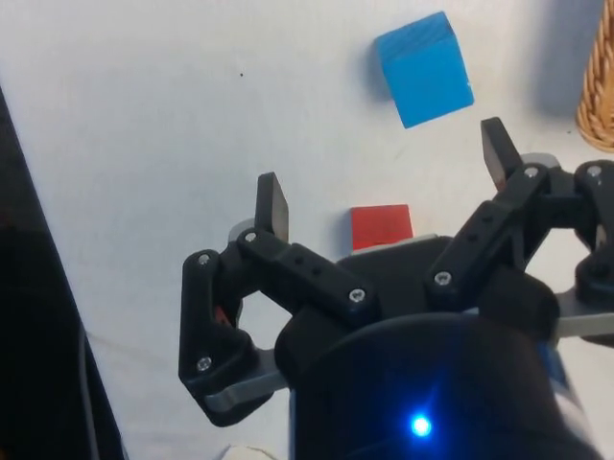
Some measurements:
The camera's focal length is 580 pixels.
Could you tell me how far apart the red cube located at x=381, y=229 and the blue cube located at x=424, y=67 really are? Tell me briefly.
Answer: They're about 14.8 centimetres apart.
